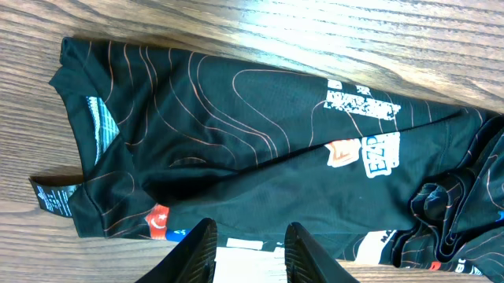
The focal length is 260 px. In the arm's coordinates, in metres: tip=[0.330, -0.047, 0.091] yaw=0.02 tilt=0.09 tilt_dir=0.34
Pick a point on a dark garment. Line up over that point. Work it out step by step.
Dark garment: at (207, 130)
Where the gripper would land: (241, 138)
Error right in the picture ≈ -0.022 m
Error up in the picture ≈ 0.007 m
Picture right, in the arm's axes = (cos(yaw), sin(yaw)) = (cos(0.02), sin(0.02)) = (1.000, 0.020)
Picture up, in the arm's axes = (-sin(yaw), cos(yaw)) = (-0.020, 1.000)
Move = error right · picture right + error up · picture up = -0.022 · (1.000, 0.020) + 0.007 · (-0.020, 1.000) = (-0.022, 0.007) m
Goal = tip + move = (0.330, -0.047) + (-0.022, 0.007) = (0.308, -0.040) m
Length of the move = √((-0.022)² + 0.007²) = 0.023 m
Already lined up (within 0.02 m)? 0.023 ≥ 0.02, so no
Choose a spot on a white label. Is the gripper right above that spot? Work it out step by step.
White label: at (235, 243)
Where the gripper would land: (241, 138)
Error right in the picture ≈ -0.006 m
Error up in the picture ≈ -0.103 m
Picture right, in the arm's axes = (cos(yaw), sin(yaw)) = (cos(0.02), sin(0.02)) = (1.000, 0.020)
Picture up, in the arm's axes = (-sin(yaw), cos(yaw)) = (-0.020, 1.000)
Move = error right · picture right + error up · picture up = -0.006 · (1.000, 0.020) + (-0.103) · (-0.020, 1.000) = (-0.004, -0.103) m
Goal = tip + move = (0.330, -0.047) + (-0.004, -0.103) = (0.326, -0.150) m
Length of the move = √((-0.004)² + (-0.103)²) = 0.103 m
Lined up (within 0.02 m)? 0.103 ≥ 0.02, so no
